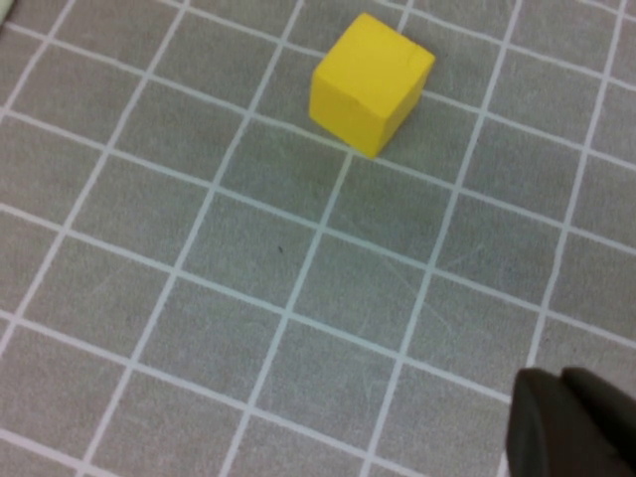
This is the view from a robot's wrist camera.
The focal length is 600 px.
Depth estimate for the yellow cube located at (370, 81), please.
23.6 centimeters or so.

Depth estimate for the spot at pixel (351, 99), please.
23.5 centimeters or so.

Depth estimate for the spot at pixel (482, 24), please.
29.0 centimeters or so.

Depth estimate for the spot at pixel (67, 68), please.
26.9 centimeters or so.

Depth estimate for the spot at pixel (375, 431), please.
23.1 centimeters or so.

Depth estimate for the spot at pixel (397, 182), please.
26.2 centimeters or so.

